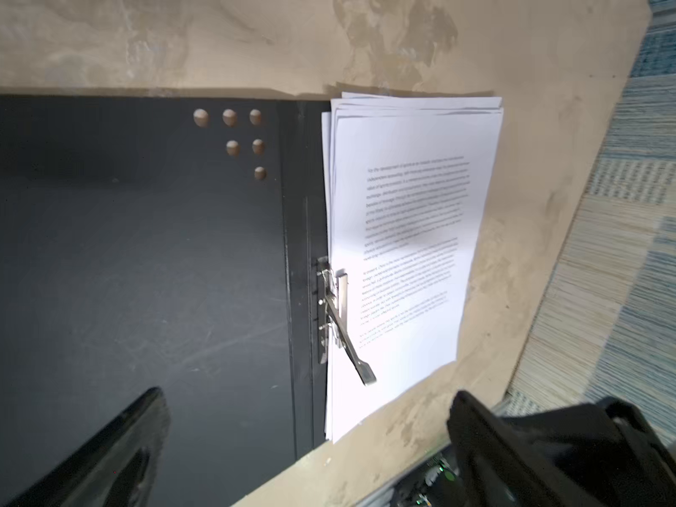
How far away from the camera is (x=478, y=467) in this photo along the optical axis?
89 millimetres

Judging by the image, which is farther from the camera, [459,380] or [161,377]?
[459,380]

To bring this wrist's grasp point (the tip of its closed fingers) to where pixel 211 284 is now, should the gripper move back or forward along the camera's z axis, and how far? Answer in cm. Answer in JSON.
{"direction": "forward", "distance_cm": 8.3}

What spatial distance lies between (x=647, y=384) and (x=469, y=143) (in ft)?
1.90

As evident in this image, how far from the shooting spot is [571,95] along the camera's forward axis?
40.5 centimetres

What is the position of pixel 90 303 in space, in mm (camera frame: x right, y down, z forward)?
(-132, 25, 140)

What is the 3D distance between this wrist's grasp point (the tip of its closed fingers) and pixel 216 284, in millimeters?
115

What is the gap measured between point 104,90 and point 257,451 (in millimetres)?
271

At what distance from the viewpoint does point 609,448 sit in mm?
172

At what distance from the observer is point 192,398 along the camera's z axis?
19.5 centimetres

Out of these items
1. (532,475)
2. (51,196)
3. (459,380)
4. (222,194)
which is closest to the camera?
(532,475)

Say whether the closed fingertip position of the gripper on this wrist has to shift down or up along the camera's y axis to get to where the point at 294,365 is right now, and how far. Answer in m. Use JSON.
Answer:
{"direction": "down", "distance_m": 0.042}

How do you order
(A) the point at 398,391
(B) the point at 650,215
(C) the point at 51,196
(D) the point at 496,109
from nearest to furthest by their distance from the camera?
(C) the point at 51,196, (D) the point at 496,109, (A) the point at 398,391, (B) the point at 650,215

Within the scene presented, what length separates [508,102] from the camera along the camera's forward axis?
319mm

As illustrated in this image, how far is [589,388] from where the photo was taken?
0.61 metres

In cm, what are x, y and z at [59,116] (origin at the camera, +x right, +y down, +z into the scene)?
(-12.1, -5.6, 11.2)

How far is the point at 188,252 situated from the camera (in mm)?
163

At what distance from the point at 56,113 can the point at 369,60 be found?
0.596 feet

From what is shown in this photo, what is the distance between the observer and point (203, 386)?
19.7cm

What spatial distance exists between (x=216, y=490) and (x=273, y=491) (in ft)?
0.23

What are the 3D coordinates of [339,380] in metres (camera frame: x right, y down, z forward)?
(0.000, 0.119, 0.290)

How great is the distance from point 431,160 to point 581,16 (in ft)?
0.94

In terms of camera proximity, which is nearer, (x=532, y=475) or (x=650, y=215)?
(x=532, y=475)

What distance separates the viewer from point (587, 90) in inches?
16.92

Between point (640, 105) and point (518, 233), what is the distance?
0.37 m

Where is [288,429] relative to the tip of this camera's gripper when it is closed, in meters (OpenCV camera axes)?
(-0.039, 0.105, 0.171)

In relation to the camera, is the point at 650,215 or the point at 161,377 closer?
the point at 161,377
